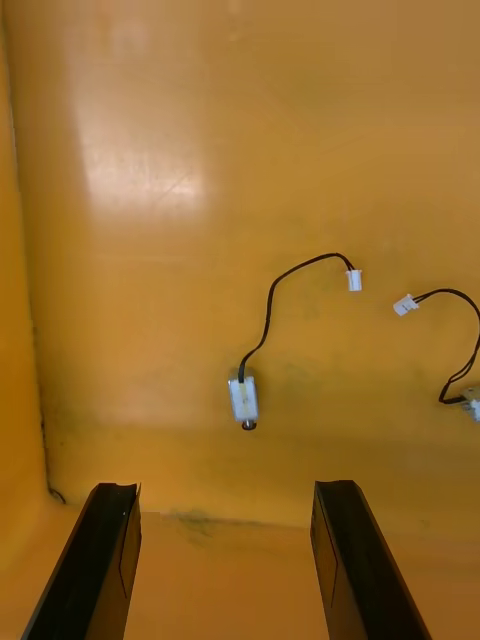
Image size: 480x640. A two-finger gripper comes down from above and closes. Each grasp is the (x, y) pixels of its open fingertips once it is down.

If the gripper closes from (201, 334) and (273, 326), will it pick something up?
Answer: No

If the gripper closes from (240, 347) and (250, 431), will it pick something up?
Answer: No

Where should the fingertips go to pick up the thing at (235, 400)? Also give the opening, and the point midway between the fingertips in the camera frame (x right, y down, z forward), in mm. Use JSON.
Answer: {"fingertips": [[209, 392], [281, 389]], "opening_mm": 33, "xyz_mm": [7, 36, 177]}

